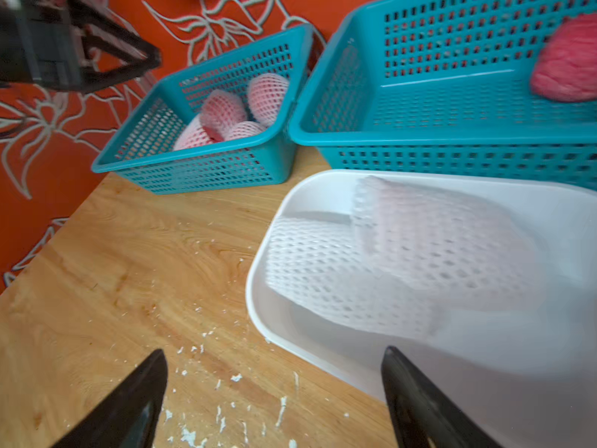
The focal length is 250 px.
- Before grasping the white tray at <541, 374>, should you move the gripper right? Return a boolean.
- true
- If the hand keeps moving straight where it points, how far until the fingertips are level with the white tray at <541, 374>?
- I'd say 47 millimeters.
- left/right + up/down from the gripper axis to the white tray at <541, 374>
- Move 179 millimeters right and 76 millimeters down.
